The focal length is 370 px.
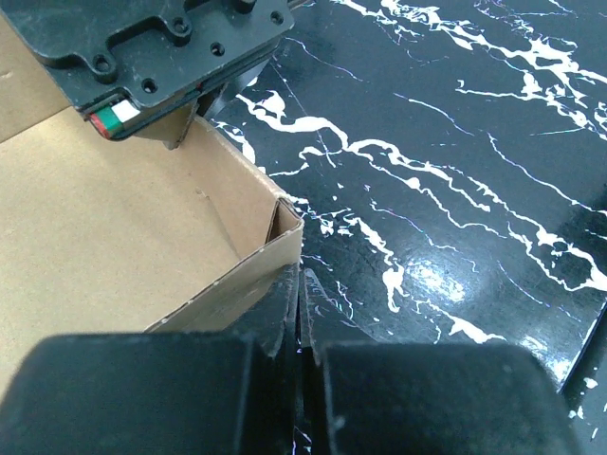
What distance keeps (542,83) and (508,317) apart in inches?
6.25

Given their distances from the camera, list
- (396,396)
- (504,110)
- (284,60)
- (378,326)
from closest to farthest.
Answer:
(396,396) < (378,326) < (504,110) < (284,60)

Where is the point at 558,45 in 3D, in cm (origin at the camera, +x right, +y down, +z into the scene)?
(17.1, -12.6, 24.7)

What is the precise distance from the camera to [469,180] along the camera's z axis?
0.197 meters

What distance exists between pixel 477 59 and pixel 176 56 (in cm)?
22.2

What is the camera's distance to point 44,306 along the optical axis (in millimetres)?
168

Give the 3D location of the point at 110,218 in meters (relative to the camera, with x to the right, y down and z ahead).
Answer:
(-0.100, -0.006, 0.189)

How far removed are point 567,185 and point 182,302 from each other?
205mm

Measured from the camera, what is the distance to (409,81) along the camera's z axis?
0.234m

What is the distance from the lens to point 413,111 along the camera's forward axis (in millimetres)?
222

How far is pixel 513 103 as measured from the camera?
22.3cm

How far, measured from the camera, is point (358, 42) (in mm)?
253

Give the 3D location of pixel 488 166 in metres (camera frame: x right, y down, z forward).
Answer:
(0.101, -0.035, 0.201)

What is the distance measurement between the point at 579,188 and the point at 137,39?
0.214 meters

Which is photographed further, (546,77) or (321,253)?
(546,77)

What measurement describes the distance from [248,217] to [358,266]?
0.060 metres

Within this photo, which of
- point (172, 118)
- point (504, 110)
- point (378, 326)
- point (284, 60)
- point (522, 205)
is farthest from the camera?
point (284, 60)

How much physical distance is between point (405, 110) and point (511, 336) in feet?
0.451

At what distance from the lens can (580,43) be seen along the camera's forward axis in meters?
0.247

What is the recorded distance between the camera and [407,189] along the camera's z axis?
0.196m

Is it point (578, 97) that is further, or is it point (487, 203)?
point (578, 97)

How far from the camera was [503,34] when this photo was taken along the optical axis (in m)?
0.253
